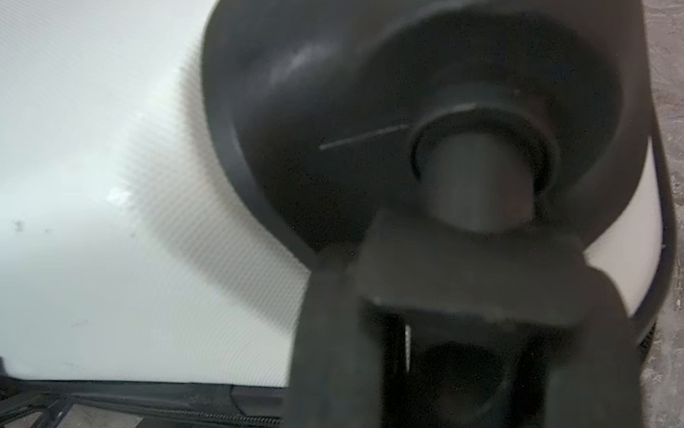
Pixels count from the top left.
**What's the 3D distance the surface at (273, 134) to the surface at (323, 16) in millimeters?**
19 mm.

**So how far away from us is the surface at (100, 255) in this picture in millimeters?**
114 mm.

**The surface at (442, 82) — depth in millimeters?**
68 mm.

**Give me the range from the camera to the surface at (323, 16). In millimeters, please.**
73 mm.

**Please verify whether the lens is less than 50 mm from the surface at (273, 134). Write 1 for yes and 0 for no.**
0

